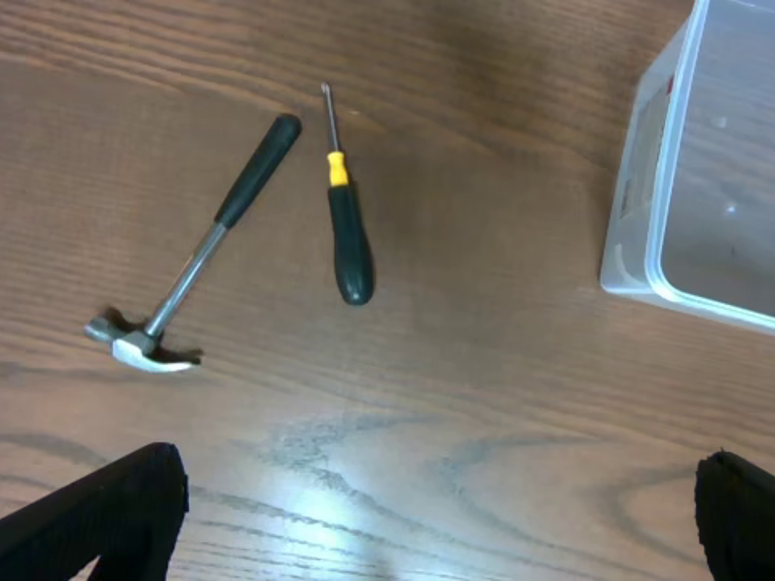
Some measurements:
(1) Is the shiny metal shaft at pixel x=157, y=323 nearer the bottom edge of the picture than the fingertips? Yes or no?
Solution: No
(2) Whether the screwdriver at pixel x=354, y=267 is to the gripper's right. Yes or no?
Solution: No
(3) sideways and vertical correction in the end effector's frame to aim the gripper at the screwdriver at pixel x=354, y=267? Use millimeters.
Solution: 56 mm left / 60 mm down
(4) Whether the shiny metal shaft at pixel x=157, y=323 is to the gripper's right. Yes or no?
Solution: No
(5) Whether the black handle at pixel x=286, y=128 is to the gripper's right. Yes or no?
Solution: No
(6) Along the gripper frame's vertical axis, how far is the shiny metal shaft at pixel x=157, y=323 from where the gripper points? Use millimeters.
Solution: 89 mm down
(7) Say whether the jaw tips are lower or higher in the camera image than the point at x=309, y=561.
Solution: Higher
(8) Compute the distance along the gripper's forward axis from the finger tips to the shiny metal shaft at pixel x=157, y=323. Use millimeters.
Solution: ~212 mm
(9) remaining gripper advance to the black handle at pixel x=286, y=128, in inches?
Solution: ~11.0 in
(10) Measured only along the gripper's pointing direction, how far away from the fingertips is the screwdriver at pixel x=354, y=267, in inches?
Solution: ~9.2 in
